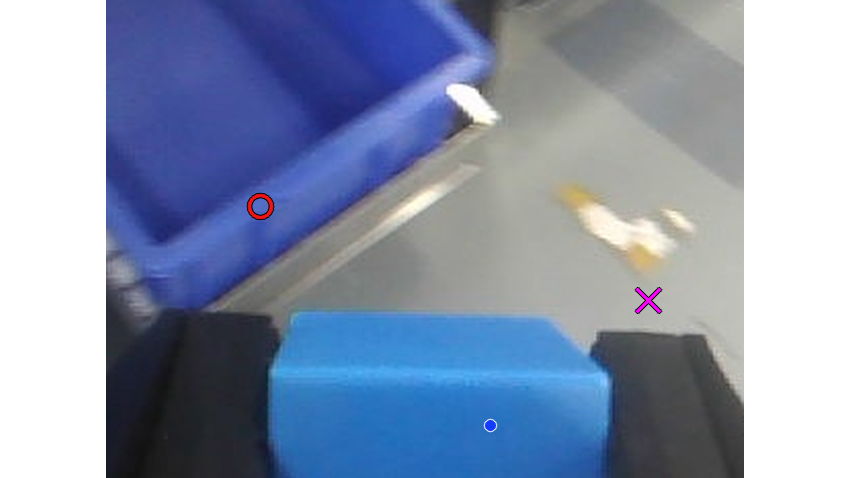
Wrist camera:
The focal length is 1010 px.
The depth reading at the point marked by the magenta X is 119.2 cm.
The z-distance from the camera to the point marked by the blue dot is 11.0 cm.
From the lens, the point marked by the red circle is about 82.4 cm away.
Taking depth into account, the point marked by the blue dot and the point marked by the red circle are 72.9 cm apart.
